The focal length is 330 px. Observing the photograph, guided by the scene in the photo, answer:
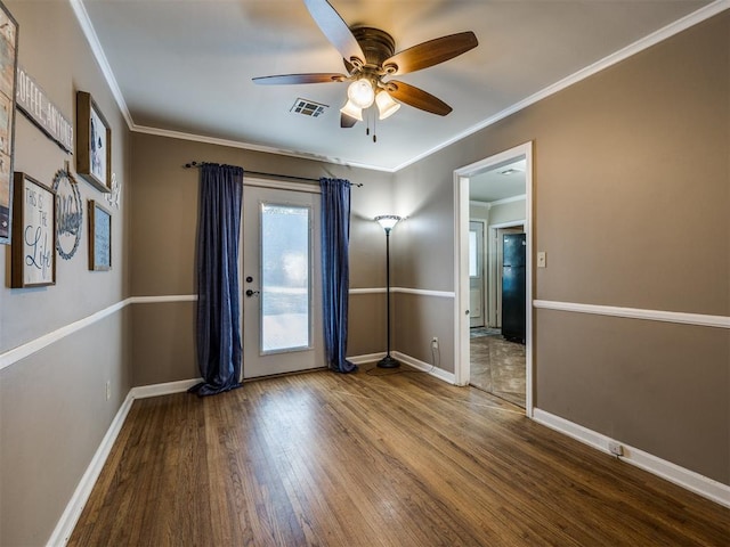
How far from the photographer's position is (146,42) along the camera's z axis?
1950mm

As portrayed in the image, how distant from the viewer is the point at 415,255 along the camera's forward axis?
4000 millimetres

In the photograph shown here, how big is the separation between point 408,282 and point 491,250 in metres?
3.30

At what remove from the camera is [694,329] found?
1791 mm

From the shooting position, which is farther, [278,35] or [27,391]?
[278,35]

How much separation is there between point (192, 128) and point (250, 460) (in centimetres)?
288

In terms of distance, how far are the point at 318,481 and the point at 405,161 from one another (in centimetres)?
347

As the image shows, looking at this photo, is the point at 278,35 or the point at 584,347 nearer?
the point at 278,35

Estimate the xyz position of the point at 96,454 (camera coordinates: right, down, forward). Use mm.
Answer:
(-1561, 1050, 1938)

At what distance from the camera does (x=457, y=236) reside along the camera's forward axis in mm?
3396

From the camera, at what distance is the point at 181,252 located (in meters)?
3.25

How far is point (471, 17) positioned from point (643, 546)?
262 centimetres

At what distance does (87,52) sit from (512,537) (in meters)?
3.26

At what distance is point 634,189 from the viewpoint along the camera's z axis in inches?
79.4

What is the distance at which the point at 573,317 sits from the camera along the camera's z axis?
2346mm

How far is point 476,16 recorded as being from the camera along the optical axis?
175 cm

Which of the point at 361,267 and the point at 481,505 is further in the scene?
the point at 361,267

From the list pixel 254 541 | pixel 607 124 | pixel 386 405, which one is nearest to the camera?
pixel 254 541

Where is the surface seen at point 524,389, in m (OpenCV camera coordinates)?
(1.56, 1.14, 3.28)

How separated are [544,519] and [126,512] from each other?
2.02 metres

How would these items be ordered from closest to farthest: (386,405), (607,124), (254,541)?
(254,541)
(607,124)
(386,405)

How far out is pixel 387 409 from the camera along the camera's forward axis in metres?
2.81

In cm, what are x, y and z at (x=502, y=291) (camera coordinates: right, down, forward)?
(249, 32, 604)
